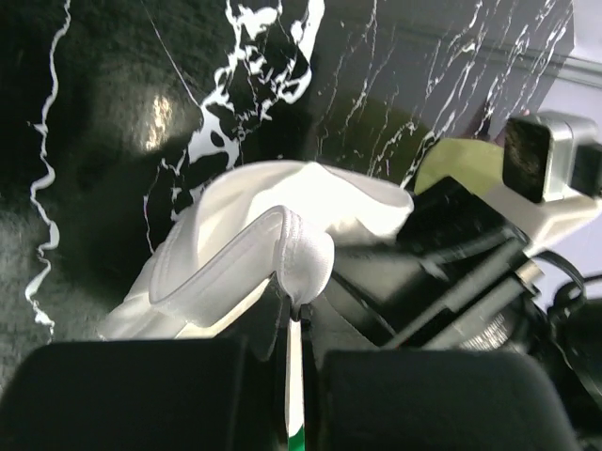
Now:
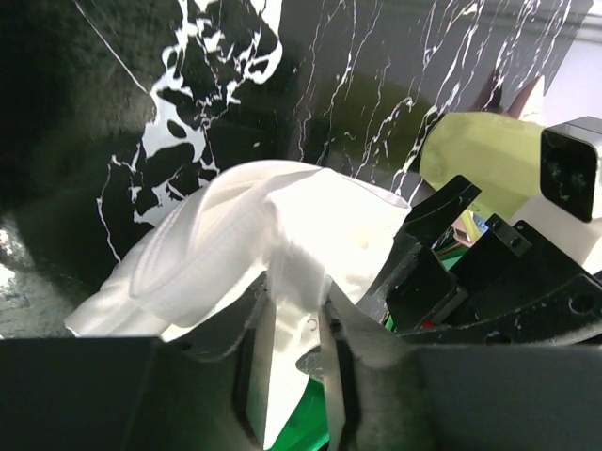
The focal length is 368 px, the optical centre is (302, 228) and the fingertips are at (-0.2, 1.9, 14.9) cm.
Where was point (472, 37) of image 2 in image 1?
[469, 71]
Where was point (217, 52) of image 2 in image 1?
[259, 74]
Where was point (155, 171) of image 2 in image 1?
[195, 175]
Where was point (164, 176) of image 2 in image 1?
[201, 179]
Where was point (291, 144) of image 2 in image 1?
[308, 158]
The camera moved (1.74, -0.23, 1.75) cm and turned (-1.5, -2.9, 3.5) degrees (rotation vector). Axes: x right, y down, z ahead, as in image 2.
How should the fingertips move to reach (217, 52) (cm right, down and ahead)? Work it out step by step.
Match in image 1: (259, 74)
Lens distortion: small
Without the rotation = (259, 74) rotated by (1.5, 2.9, -3.5) degrees = (268, 66)
Shift in x = 268 - 217 = 51 px
Pixels from centre = 268 - 302 = -34 px
Depth = (focal length * move right - pixels from centre * move ahead) / shift = (368 * 1.74 - (-34) * 1.75) / 51 = (640.32 - (-59.5)) / 51 = 699.82 / 51 = 13.7 cm
Right of the camera ~ -3.2 cm
Down from the camera ~ -6.7 cm
From the fingertips = (right, down, depth) - fingertips = (-3.2, -6.7, 13.7) - (-0.2, 1.9, 14.9) = (-3.0, -8.6, -1.2) cm
Between the fingers? no
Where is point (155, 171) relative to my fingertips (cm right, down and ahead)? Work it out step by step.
Match in image 1: (195, 175)
Lens distortion: small
Without the rotation = (195, 175) rotated by (1.5, 2.9, -3.5) degrees = (211, 172)
Shift in x = 211 - 155 = 56 px
Pixels from centre = 211 - 302 = -91 px
Depth = (focal length * move right - pixels from centre * move ahead) / shift = (368 * 1.74 - (-91) * 1.75) / 56 = (640.32 - (-159.25)) / 56 = 799.57 / 56 = 14.3 cm
Right of the camera = (x - centre x) * depth / focal length = (155 - 302) * 14.3 / 368 = -5.7 cm
Down from the camera = (y - centre y) * depth / focal length = (171 - 228) * 14.3 / 368 = -2.2 cm
From the fingertips = (right, down, depth) - fingertips = (-5.7, -2.2, 14.3) - (-0.2, 1.9, 14.9) = (-5.5, -4.1, -0.6) cm
Between the fingers? no
